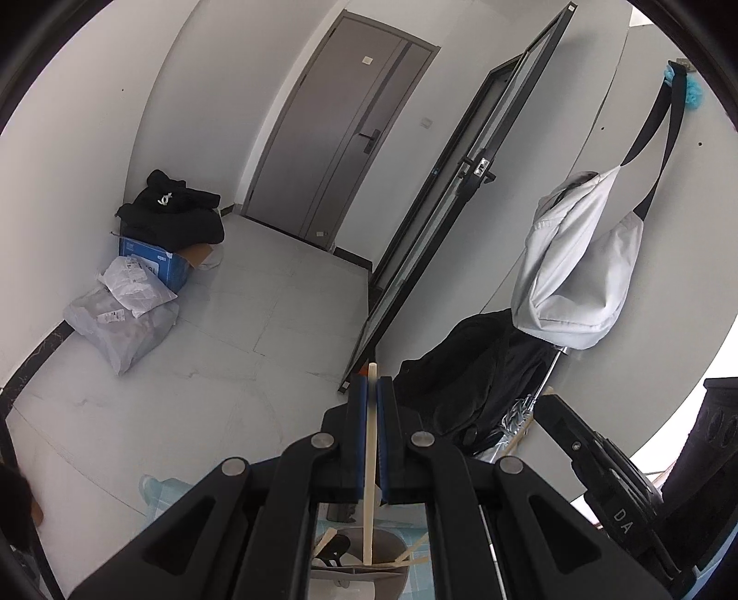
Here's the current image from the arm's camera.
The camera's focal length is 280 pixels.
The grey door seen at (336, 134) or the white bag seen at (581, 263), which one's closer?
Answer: white bag
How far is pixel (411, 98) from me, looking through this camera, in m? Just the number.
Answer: 1.688
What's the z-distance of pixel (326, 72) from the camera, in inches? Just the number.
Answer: 61.7
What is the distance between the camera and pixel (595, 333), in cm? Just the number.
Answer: 30.5
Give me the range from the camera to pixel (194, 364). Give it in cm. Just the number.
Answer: 88.6
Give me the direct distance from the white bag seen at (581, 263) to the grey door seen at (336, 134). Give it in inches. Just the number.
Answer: 81.8
